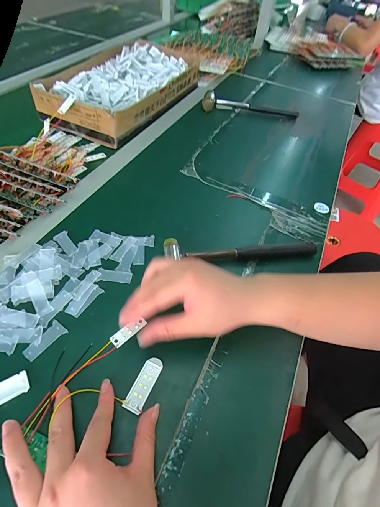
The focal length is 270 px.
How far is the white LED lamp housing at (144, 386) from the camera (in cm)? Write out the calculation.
Edge pixels: (156, 358), (129, 411)
Physical span across the view ≈ 6.6 cm
Span in the image = √((156 − 129)² + (411 − 358)²) = 59 px
Distance from the camera = focal length × physical span / span in the image = 270 × 6.6 / 59 = 30.2 cm
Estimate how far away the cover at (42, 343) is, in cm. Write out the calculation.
Edge pixels: (26, 359), (61, 325)
Physical span across the view ≈ 5.7 cm
Span in the image = √((61 − 26)² + (359 − 325)²) = 49 px
Distance from the camera = focal length × physical span / span in the image = 270 × 5.7 / 49 = 31.4 cm
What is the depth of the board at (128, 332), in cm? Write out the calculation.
Edge pixels: (112, 344), (143, 319)
Physical span across the view ≈ 4.9 cm
Span in the image = √((143 − 112)² + (344 − 319)²) = 40 px
Distance from the camera = focal length × physical span / span in the image = 270 × 4.9 / 40 = 33.1 cm
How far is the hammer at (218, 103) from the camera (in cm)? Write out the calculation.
Edge pixels: (201, 104), (298, 112)
Physical span across the view ≈ 25.7 cm
Span in the image = √((298 − 201)² + (112 − 104)²) = 97 px
Distance from the camera = focal length × physical span / span in the image = 270 × 25.7 / 97 = 71.5 cm
